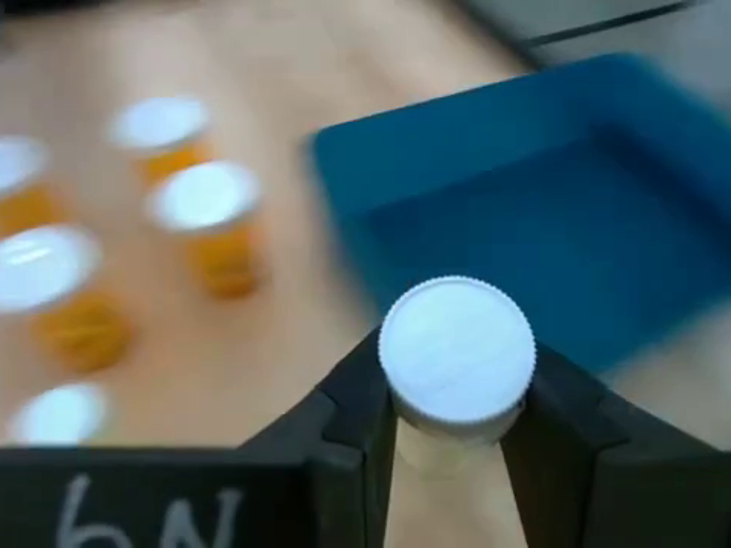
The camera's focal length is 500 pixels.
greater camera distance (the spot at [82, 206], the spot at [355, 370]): spot at [82, 206]
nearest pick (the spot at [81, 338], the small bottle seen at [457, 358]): small bottle seen at [457, 358]
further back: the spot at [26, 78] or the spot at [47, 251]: spot at [26, 78]
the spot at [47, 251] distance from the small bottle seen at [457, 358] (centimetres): 20.7
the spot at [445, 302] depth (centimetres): 8.6
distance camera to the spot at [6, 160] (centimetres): 25.6
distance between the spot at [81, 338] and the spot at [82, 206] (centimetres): 13.3
